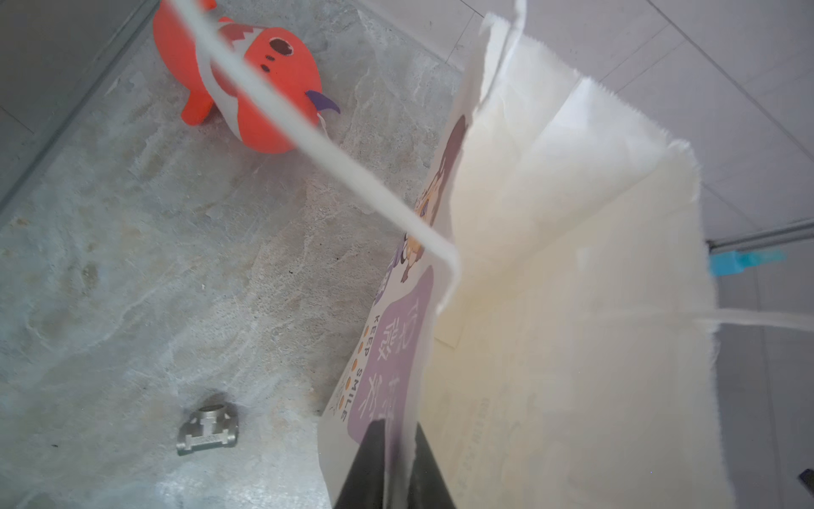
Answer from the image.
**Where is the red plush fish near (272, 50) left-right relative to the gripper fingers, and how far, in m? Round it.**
Left by 0.12m

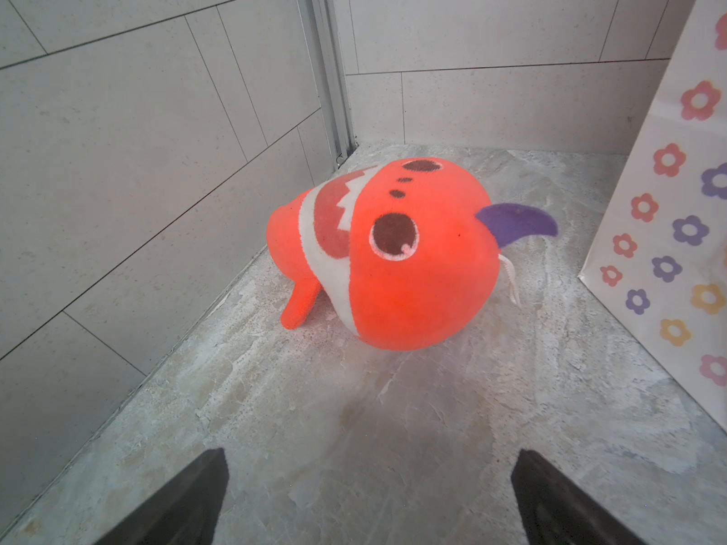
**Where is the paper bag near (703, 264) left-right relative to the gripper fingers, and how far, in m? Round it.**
Right by 0.17m

